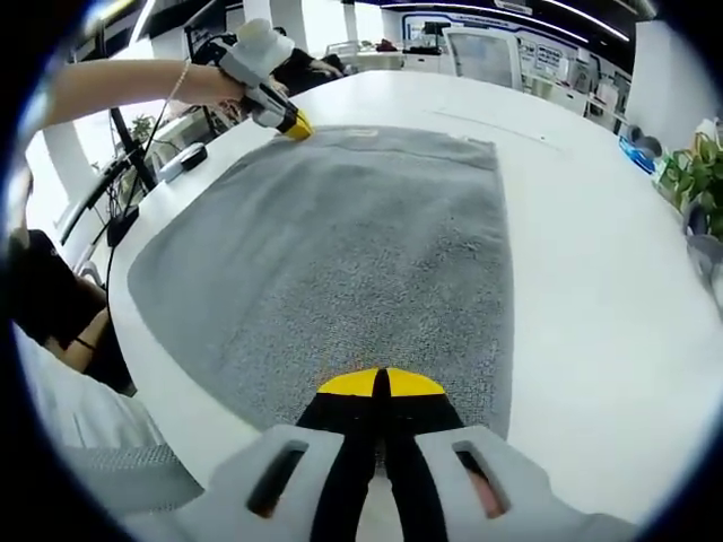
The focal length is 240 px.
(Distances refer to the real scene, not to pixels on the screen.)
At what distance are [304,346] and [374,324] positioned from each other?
0.143ft

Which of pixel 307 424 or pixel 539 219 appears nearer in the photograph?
pixel 307 424

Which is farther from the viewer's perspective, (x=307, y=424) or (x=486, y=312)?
(x=486, y=312)

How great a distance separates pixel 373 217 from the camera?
19.1 cm

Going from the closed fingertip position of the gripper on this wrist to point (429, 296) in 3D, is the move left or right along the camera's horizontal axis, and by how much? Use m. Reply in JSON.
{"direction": "right", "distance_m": 0.023}

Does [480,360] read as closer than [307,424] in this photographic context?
No

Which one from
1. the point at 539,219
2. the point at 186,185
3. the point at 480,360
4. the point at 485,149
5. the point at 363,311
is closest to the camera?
the point at 480,360

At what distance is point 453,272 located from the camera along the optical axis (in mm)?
154

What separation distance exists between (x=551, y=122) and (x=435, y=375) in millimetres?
639

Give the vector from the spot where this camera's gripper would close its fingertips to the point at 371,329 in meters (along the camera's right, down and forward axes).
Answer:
(-0.013, -0.018, 0.007)

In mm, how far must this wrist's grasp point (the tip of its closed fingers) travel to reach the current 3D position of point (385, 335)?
16

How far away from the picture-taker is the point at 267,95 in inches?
8.83

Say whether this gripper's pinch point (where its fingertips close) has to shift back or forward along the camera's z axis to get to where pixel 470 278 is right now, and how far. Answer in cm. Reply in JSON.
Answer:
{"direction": "forward", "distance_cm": 2.3}

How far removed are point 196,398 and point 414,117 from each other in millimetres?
452

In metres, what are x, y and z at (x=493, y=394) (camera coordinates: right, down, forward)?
(0.065, 0.071, 0.104)

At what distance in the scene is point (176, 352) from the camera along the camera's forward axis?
12.8 centimetres

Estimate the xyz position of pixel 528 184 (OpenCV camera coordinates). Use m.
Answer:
(0.172, -0.089, 0.217)

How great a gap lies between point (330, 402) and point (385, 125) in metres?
0.36

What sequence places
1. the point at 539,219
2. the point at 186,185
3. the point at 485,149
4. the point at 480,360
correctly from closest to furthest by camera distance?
the point at 480,360 < the point at 539,219 < the point at 485,149 < the point at 186,185

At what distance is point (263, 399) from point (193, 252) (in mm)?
165

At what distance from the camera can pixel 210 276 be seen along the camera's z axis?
16.9cm

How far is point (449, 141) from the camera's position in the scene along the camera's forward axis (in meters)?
0.28

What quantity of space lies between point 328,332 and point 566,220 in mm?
241

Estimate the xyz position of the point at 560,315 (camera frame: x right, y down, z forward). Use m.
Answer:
(0.130, 0.036, 0.127)

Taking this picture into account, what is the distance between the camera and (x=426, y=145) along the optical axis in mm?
272

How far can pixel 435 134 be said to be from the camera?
0.29 meters

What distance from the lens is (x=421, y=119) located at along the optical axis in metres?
0.34
